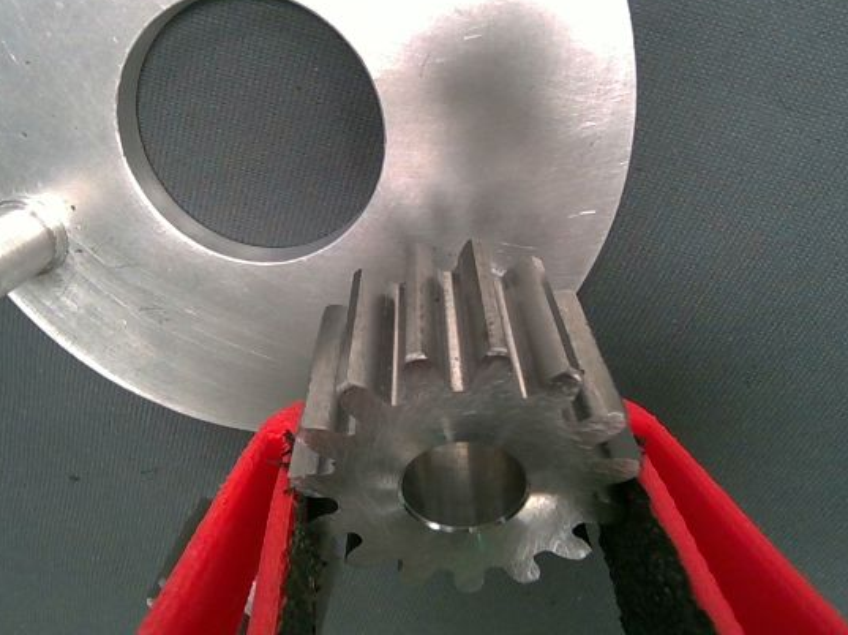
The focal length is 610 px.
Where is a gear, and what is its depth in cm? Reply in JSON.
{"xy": [465, 436], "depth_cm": 7.2}
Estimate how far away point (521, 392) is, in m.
0.068
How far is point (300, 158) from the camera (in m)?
0.113
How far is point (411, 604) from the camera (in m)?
0.169
